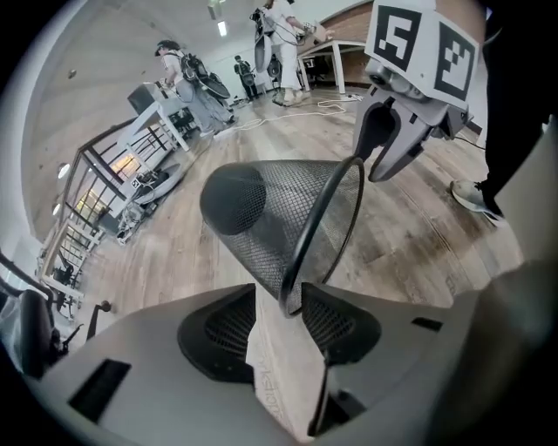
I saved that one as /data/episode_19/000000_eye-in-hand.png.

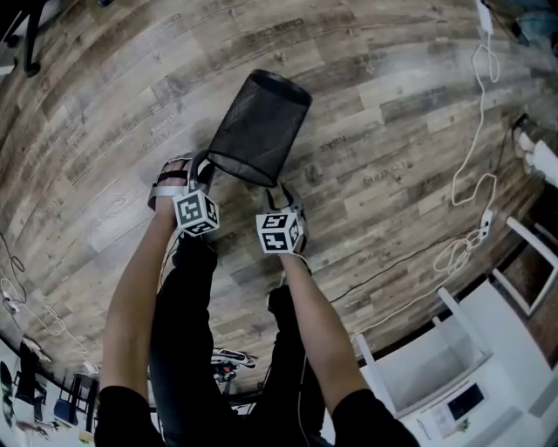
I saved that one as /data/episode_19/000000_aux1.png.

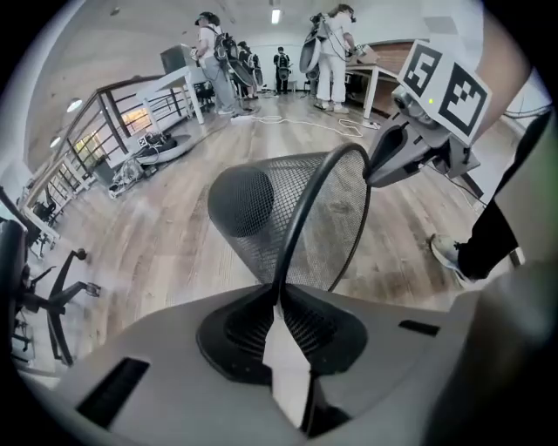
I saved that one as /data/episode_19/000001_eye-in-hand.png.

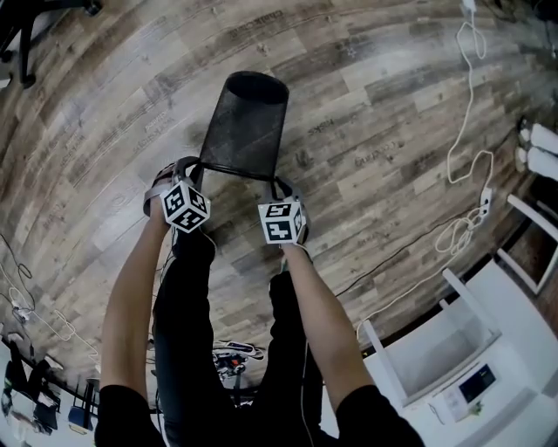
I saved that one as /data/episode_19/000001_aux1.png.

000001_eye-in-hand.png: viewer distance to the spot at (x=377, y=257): 322mm
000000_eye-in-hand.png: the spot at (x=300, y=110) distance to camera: 995mm
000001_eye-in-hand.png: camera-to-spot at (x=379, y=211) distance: 412mm
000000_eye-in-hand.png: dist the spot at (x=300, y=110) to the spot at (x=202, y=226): 1296mm
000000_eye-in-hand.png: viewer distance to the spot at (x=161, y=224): 575mm
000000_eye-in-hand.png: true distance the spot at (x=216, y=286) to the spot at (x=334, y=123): 1003mm
